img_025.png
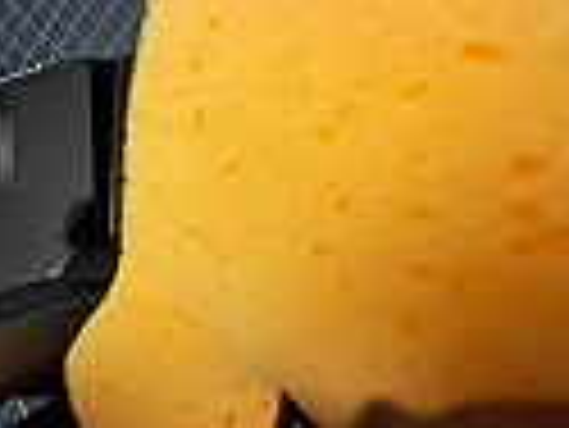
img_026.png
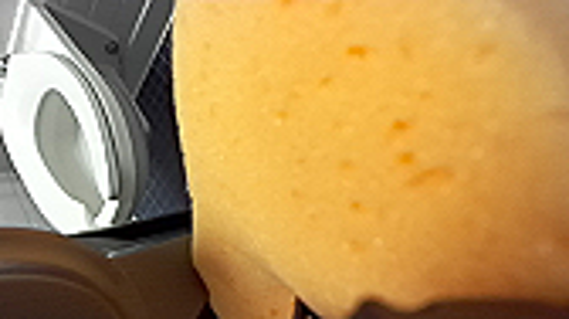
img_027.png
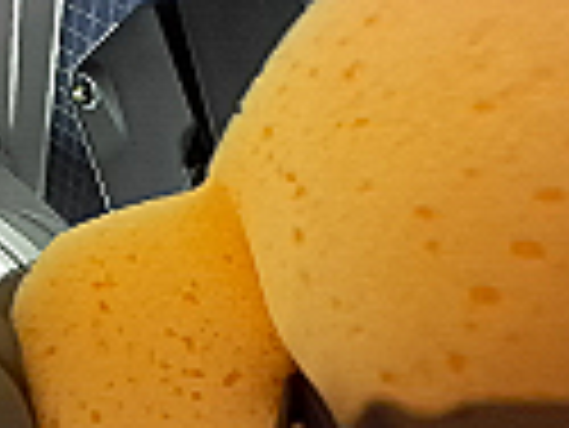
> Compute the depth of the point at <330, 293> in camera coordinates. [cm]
7.1 centimeters
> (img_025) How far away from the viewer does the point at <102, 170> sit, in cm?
48.0 centimeters
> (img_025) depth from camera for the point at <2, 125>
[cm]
49.3 centimeters
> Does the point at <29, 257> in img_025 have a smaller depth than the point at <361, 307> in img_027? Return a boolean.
false
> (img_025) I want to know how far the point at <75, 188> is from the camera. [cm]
46.2 centimeters
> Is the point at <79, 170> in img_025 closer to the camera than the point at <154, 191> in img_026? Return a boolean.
true
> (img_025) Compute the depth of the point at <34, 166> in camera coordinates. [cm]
47.8 centimeters
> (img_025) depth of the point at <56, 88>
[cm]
47.8 centimeters
